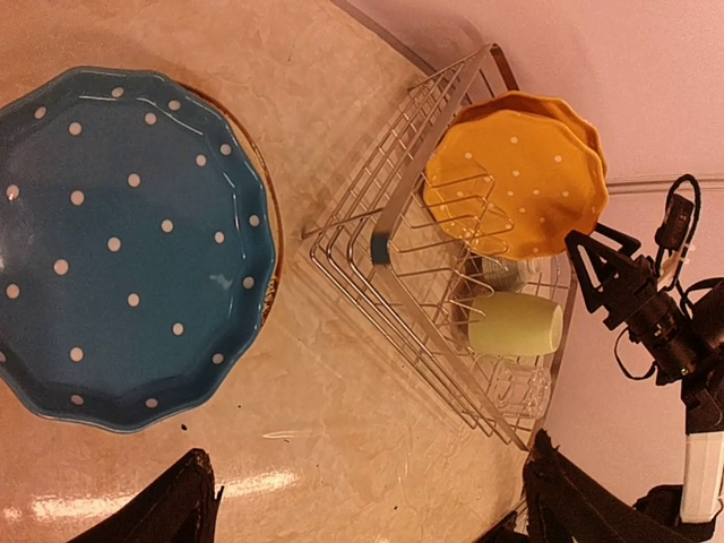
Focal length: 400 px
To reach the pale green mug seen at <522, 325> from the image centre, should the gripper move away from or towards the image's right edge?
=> Towards.
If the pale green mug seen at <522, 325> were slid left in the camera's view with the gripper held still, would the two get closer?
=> Yes.
